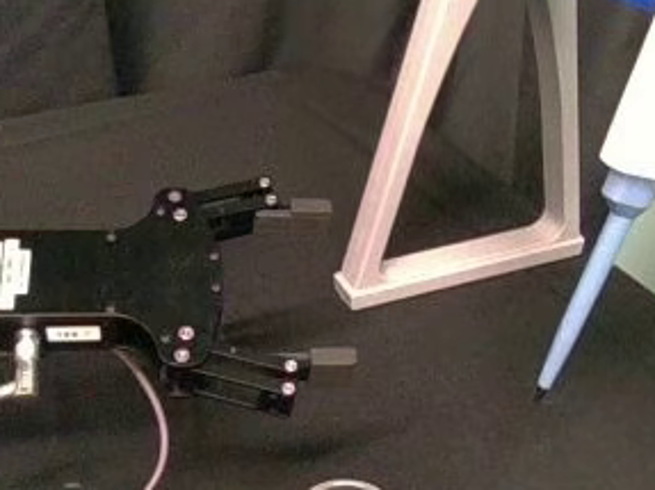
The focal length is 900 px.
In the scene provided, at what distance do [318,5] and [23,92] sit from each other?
26.3cm

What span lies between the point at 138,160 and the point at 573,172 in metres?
0.319

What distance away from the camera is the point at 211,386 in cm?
34.5

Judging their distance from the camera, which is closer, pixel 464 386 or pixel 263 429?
pixel 263 429

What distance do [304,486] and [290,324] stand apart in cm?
12.5

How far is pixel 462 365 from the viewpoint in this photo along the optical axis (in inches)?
19.33

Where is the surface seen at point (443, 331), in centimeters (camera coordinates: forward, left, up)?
(51.6, -6.6, -5.0)

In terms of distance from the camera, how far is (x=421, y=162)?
684 mm

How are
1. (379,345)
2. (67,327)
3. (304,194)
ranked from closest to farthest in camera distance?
(67,327), (379,345), (304,194)

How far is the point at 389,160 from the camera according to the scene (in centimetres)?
49.4

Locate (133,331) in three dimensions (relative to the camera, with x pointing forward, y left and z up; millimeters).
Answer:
(348, 76, -34)

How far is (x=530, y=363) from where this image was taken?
49.4cm

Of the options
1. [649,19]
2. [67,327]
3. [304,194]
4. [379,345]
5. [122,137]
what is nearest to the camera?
[67,327]

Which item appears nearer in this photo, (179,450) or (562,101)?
(179,450)

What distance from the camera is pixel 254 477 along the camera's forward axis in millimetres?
415

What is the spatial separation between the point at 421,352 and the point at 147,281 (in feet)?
0.644

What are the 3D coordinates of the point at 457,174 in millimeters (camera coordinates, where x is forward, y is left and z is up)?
(671, -94, 50)

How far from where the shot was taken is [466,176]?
669 mm

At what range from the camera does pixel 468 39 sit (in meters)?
0.843

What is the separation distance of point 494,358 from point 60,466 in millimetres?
237

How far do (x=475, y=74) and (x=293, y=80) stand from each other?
0.174 m

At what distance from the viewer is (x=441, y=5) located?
0.457 m
